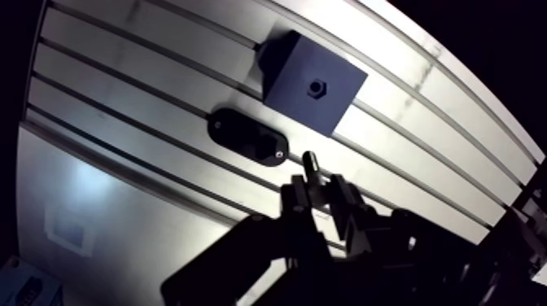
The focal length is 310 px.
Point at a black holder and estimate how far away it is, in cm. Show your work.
Pixel: (247, 135)
Opposite edges: (239, 153), (255, 120)
Span in the image = √((255 − 239)² + (153 − 120)²) = 37 px
Physical span ≈ 4.3 cm
Distance from the camera = focal length × physical span ÷ span in the image = 310 × 4.3 ÷ 37 = 36.0 cm
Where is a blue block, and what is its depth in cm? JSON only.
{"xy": [289, 61], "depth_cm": 27.0}
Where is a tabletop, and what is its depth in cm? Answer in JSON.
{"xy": [424, 172], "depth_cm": 40.4}
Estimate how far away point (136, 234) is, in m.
0.439
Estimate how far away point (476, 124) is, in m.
0.370
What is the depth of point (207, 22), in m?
0.322
